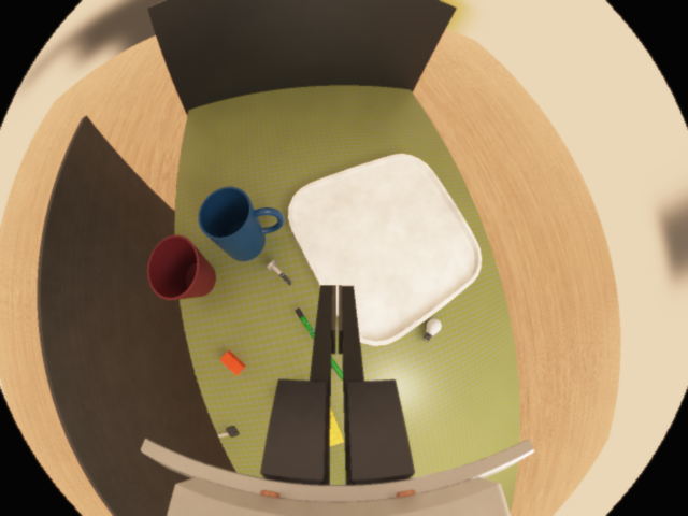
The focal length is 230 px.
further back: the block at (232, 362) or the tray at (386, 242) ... tray
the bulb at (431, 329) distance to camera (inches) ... 13.6
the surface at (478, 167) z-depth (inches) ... 55.6
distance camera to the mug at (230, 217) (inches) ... 12.7
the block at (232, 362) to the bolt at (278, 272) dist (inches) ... 6.2
